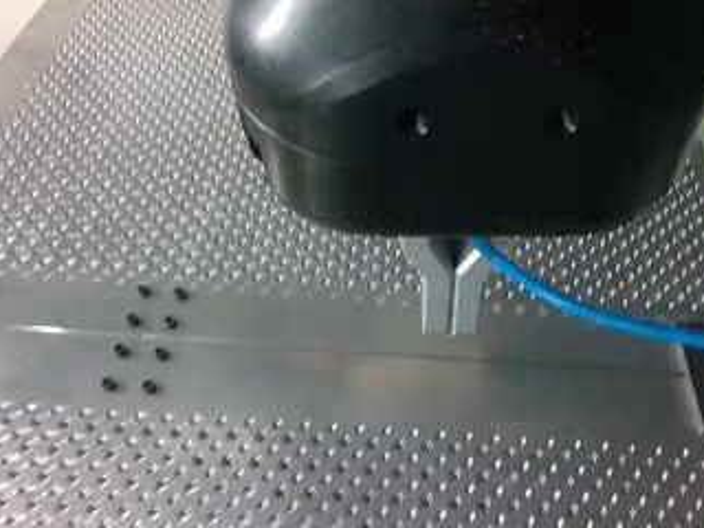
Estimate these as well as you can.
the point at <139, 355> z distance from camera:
21 inches
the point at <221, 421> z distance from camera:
20 inches
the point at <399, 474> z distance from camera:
18 inches
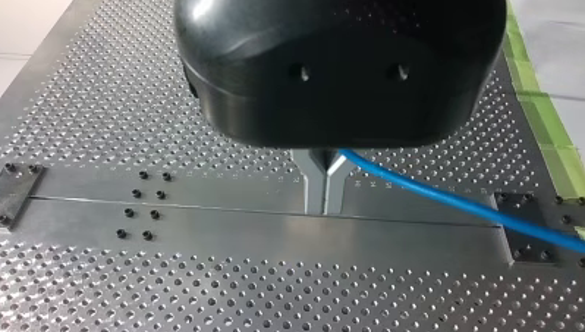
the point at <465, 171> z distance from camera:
23 inches
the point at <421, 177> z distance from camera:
23 inches
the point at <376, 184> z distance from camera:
23 inches
